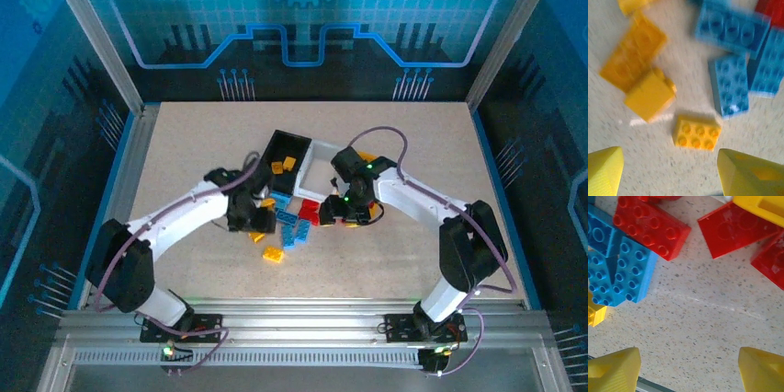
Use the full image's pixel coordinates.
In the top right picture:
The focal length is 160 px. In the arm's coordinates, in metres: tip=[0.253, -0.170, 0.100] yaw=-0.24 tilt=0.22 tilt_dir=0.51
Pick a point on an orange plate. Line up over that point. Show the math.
Orange plate: at (633, 53)
Spot straight below the gripper: (660, 114)
Error right in the picture ≈ -0.022 m
Error up in the picture ≈ 0.055 m
Picture right, in the arm's axes = (cos(yaw), sin(yaw)) = (cos(-0.24), sin(-0.24)) = (0.971, -0.238)
Picture up, in the arm's axes = (-sin(yaw), cos(yaw)) = (0.238, 0.971)
Move = error right * picture right + error up * picture up = -0.022 * (0.971, -0.238) + 0.055 * (0.238, 0.971) = (-0.008, 0.059) m
New position = tip + move = (0.253, -0.170) + (-0.008, 0.059) = (0.245, -0.111) m
Distance to move = sqrt((-0.008)^2 + 0.059^2) = 0.060 m
Already lined up (within 0.02 m)? 0.060 >= 0.02, so no
